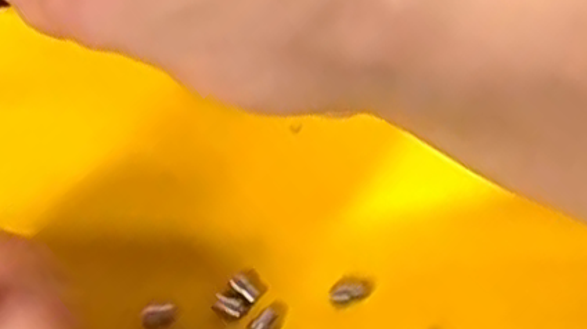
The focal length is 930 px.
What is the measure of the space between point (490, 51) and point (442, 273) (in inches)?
3.97

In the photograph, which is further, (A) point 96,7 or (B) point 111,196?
(B) point 111,196

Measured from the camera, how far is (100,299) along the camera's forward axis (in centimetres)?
29.0

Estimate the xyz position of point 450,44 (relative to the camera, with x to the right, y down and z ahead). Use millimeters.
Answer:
(34, -26, 208)

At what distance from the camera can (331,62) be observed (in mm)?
197

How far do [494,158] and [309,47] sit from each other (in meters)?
0.075

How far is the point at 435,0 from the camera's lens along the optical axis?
8.13 inches

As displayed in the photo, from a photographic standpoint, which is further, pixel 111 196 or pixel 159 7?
pixel 111 196

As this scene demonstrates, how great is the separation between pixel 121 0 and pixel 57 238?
5.10 inches

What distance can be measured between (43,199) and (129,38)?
0.125m

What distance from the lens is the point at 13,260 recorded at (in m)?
0.228

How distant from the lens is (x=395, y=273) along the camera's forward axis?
0.294m

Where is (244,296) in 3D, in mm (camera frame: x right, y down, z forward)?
(-16, 41, 290)

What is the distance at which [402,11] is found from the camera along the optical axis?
20.2 cm

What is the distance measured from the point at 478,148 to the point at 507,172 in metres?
0.014

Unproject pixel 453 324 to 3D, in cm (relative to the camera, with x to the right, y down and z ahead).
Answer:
(4.9, 4.9, 29.0)

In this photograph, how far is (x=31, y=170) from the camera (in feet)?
0.997

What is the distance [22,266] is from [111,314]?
0.063 m

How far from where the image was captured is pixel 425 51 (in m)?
0.206

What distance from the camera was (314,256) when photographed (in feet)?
0.973
